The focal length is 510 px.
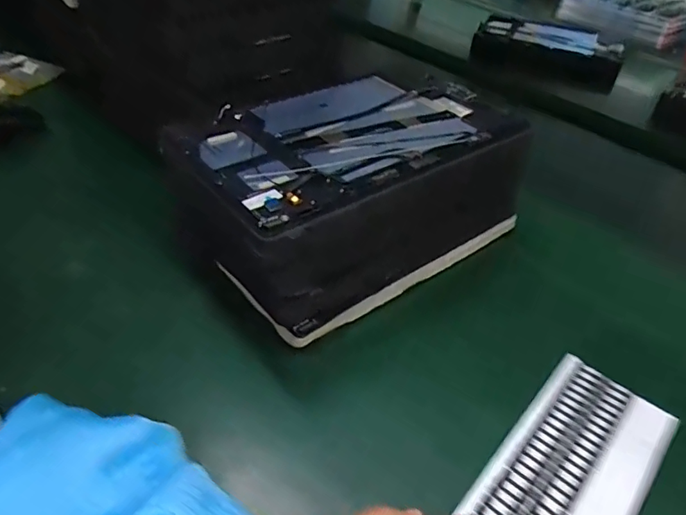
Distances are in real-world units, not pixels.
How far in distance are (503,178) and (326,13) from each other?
23.2cm

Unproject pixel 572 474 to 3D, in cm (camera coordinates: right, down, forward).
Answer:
(13.6, 12.8, 29.8)

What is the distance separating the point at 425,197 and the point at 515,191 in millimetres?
123

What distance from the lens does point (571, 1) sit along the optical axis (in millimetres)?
988

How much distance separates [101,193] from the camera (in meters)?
0.77

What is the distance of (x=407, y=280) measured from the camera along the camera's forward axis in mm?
403

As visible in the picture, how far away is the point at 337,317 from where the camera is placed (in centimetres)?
36.8

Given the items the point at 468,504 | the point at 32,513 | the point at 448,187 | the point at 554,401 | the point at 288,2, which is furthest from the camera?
the point at 288,2

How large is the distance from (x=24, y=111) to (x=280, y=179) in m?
0.42

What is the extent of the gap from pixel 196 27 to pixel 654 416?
1.398 ft

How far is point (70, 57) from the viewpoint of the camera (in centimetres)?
61.6

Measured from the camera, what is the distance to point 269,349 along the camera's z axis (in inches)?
14.34

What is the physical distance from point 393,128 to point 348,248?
113mm

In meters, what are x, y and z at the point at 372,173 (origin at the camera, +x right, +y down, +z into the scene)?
(0.020, -0.056, 0.336)

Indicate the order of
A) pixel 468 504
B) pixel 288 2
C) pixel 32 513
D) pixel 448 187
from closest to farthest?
pixel 32 513
pixel 468 504
pixel 448 187
pixel 288 2

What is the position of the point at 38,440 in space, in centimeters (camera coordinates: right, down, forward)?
(-13.6, 8.2, 24.3)

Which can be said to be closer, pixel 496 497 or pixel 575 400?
pixel 496 497

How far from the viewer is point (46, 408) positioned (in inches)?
10.36

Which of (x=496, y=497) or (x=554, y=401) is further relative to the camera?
(x=554, y=401)

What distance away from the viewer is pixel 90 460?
0.24 m

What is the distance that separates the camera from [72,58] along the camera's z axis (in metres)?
0.62

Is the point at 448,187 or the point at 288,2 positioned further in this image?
the point at 288,2

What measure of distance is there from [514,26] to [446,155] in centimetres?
66.8
